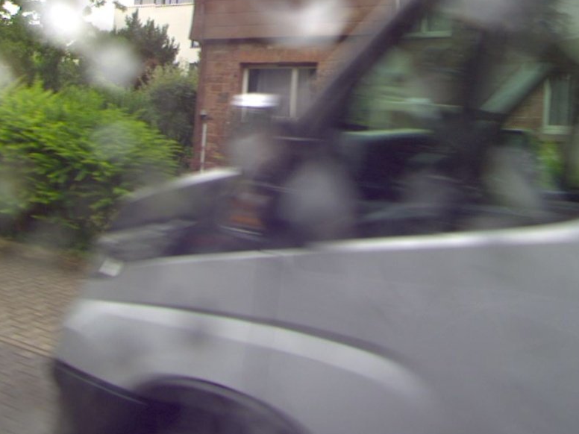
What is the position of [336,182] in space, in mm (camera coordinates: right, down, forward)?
(114, -84, 1838)

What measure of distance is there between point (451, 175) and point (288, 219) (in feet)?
1.32

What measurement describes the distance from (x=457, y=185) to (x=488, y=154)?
0.33 feet

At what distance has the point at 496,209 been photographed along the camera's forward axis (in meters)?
1.72

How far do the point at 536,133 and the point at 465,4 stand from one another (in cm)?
33

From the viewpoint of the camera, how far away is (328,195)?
1.81 m

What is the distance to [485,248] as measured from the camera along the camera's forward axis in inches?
65.1

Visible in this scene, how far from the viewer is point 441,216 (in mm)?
1780

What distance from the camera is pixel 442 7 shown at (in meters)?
1.78

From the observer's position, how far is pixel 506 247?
170 centimetres

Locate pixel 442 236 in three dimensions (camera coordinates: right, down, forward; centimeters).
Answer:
(35, 4, 175)

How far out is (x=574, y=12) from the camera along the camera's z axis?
1702 millimetres

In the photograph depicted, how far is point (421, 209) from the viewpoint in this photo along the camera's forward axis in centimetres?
202

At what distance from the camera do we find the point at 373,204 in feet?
6.49

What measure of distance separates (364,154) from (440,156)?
20 centimetres

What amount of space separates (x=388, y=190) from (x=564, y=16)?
0.57m

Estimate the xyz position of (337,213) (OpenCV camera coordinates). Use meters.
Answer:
(0.12, -0.01, 1.90)
